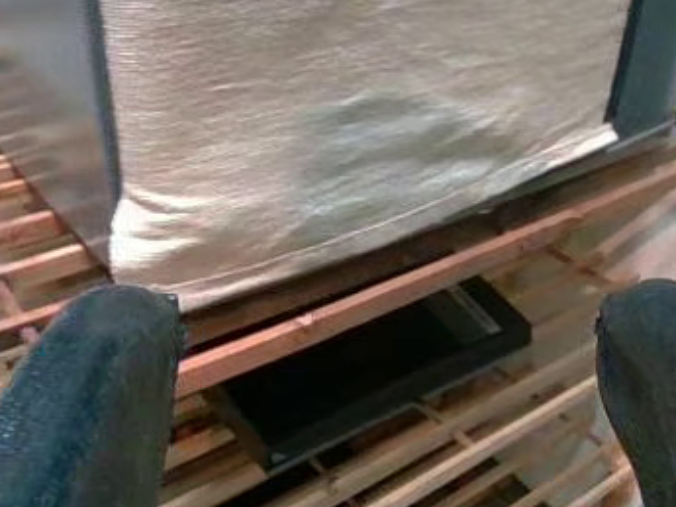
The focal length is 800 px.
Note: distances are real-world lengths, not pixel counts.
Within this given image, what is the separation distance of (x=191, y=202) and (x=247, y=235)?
32 mm

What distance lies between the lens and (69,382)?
0.231ft

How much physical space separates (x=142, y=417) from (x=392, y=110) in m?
0.32

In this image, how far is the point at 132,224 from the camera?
34.4 cm

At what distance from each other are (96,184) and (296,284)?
11.1 centimetres

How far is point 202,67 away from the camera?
31.6 centimetres

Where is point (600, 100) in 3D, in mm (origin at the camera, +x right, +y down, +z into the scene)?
(165, -95, 496)

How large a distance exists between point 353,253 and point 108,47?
0.16 meters

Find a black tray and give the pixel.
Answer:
(377,361)

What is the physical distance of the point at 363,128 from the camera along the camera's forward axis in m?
0.38

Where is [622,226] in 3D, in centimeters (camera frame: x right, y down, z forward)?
(26.7, -2.4, 74.2)

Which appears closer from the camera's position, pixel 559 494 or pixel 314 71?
pixel 314 71

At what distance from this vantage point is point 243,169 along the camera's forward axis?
347 millimetres

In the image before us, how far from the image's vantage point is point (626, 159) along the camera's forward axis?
0.57m

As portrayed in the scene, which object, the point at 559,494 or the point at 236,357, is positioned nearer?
the point at 236,357

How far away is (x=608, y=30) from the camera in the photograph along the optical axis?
46.7 cm

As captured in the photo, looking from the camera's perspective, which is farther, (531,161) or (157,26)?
(531,161)

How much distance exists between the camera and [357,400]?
1.884 ft
